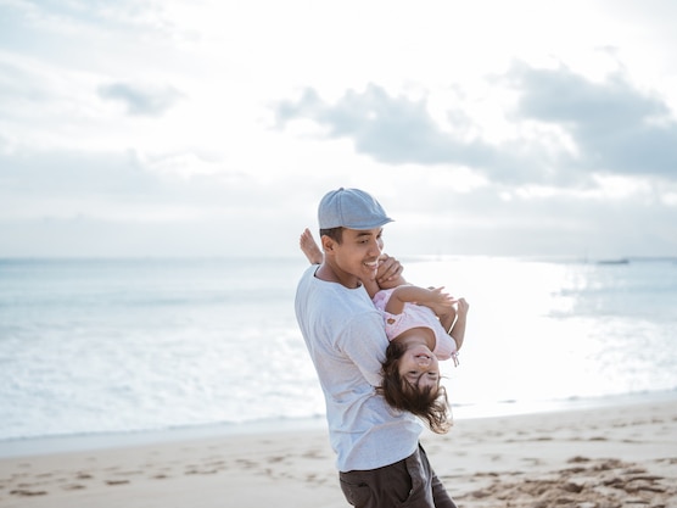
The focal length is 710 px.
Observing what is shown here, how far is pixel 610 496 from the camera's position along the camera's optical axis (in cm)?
506

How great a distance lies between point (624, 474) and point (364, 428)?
4055mm

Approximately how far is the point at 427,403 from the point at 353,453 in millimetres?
321

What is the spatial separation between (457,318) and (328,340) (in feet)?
1.96

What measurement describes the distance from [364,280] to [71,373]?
42.6 ft

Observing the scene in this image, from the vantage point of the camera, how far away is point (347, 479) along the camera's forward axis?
256cm

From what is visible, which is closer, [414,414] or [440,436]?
[414,414]

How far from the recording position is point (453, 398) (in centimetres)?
1126

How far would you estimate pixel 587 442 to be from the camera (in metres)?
7.45

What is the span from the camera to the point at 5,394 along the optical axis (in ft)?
39.3

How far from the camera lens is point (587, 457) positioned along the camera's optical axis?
6.64 m

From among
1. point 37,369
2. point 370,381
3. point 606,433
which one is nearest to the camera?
point 370,381

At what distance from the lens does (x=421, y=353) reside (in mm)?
2405

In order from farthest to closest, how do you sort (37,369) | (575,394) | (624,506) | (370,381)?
(37,369) > (575,394) > (624,506) > (370,381)

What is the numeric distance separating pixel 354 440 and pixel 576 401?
9.90 m

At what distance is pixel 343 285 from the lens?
2520 mm

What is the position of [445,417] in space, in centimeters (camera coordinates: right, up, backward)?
(38, -58, -251)

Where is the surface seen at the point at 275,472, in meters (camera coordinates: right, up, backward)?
(-0.60, -2.08, -6.79)

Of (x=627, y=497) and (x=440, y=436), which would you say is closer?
(x=627, y=497)

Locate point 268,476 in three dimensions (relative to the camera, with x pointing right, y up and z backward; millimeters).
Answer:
(-647, -2063, -6603)

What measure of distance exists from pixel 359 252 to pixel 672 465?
467cm

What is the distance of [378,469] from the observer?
2463mm

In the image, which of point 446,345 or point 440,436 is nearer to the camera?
point 446,345
